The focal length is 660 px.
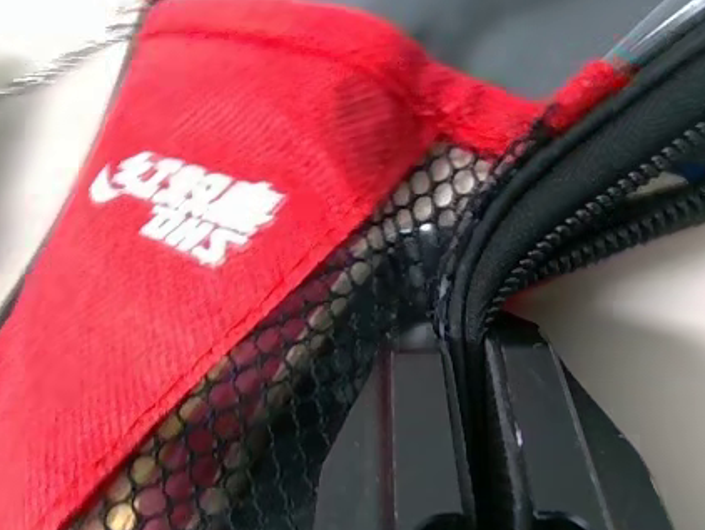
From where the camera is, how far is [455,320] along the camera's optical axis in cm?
8.6

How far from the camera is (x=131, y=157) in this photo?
4.69 inches

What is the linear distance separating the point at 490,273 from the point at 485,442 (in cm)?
2.2

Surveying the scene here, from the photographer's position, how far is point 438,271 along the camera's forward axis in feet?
0.30

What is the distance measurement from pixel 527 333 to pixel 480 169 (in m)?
0.03

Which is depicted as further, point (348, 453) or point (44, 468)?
point (44, 468)

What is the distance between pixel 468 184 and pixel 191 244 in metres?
0.04

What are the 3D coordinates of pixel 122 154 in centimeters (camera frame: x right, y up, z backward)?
(-4.1, 2.0, -12.0)

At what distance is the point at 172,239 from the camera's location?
0.11 metres

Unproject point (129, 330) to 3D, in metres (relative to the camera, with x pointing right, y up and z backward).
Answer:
(-0.034, -0.010, -0.101)

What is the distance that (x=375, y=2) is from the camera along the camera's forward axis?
116mm

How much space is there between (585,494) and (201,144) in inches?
3.22

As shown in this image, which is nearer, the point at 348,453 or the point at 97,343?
the point at 348,453

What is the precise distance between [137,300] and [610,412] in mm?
71

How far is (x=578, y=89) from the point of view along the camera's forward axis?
78 mm

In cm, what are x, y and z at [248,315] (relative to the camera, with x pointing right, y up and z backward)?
(-1.5, -0.7, -9.6)

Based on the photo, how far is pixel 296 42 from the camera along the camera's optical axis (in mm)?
110

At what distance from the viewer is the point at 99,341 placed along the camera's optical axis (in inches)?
4.03

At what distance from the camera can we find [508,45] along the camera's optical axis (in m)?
0.10

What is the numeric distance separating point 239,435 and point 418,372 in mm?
32
